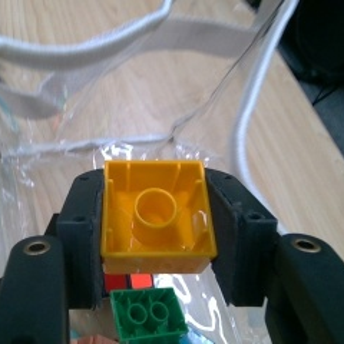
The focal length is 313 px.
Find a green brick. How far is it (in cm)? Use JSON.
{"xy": [150, 314], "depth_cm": 19.9}
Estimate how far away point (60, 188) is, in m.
0.29
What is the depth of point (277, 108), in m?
0.42
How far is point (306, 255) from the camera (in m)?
0.06
